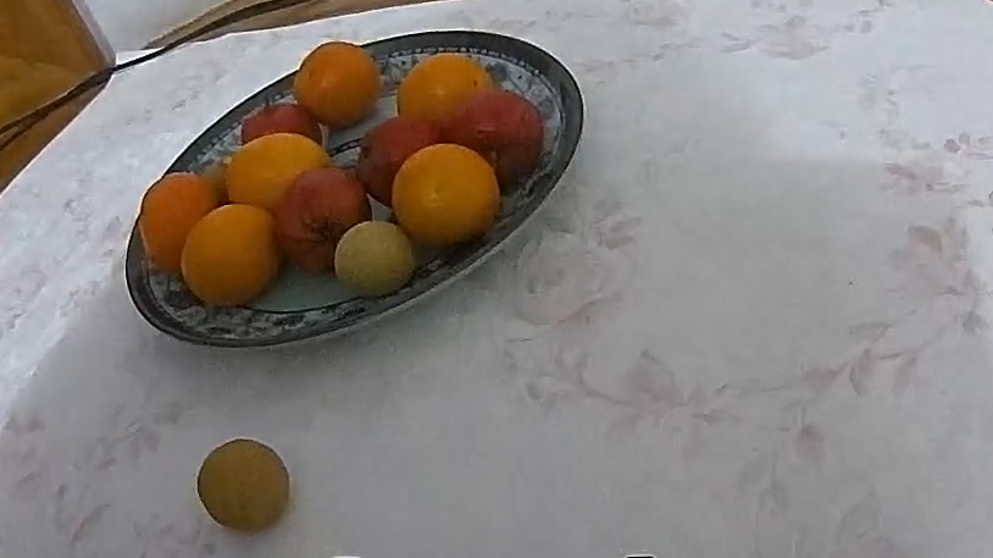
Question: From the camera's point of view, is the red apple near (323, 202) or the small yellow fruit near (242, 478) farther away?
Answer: the red apple

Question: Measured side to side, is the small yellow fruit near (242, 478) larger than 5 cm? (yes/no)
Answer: no

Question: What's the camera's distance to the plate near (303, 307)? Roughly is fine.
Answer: 0.23 m

